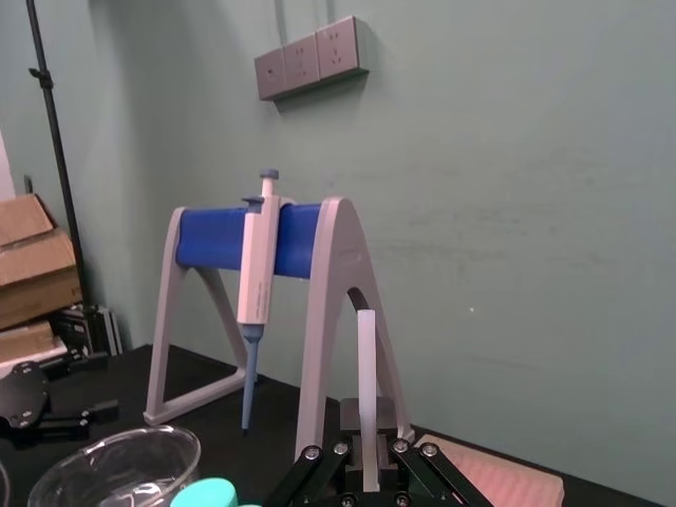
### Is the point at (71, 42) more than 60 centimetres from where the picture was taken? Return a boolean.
True

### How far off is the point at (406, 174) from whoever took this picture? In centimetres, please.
Around 73.9 centimetres.

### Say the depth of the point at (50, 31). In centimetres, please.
It's about 153.9 centimetres away.

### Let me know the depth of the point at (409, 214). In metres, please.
Roughly 0.749 metres from the viewpoint.

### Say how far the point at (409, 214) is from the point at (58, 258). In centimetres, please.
Somewhere around 145.2 centimetres.

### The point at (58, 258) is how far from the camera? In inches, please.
It's about 61.7 inches away.

